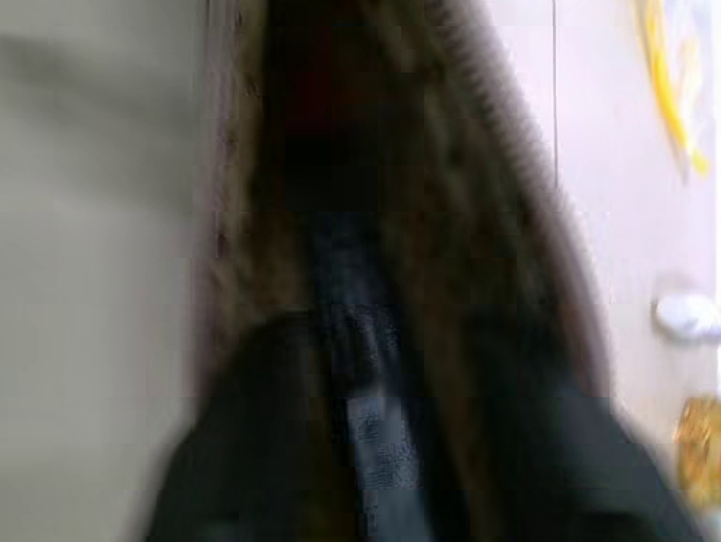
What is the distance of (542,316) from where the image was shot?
0.100 m

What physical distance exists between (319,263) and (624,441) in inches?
2.81

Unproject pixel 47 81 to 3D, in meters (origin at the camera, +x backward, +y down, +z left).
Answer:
(-0.123, -0.042, 0.070)

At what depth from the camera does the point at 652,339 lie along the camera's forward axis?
1.527ft

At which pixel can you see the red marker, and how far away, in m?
(368, 434), 0.114 m

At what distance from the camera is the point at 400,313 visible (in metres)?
0.120

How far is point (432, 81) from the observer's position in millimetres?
115

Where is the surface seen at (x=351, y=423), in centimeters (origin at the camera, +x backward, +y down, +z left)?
(-11.5, 3.1, 0.2)

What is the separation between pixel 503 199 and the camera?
0.110m

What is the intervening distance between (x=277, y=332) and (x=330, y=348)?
0.029 metres

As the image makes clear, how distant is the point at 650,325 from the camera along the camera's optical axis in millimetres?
464

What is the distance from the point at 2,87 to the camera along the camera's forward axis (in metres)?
0.116

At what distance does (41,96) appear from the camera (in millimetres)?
122

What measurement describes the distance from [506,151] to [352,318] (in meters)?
0.045
